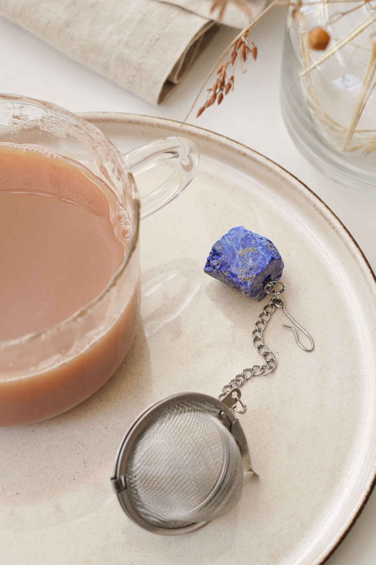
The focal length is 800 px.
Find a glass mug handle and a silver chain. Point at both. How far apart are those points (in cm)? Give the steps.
Glass mug handle: at (158, 157), depth ≈ 26.7 cm
Silver chain: at (259, 341), depth ≈ 27.8 cm
Offset across the image ≈ 7.1 cm
Depth offset = 27.8 - 26.7 = 1.1 cm
Distance = √(offset across the image² + depth offset²) = √(7.1² + 1.1²) = 7.2 cm
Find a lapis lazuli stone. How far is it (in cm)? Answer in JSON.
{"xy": [245, 261], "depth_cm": 27.6}
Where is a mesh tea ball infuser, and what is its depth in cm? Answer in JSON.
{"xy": [192, 447], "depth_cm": 24.9}
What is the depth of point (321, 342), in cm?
27.9
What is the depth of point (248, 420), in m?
0.265
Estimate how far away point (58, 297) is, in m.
0.243
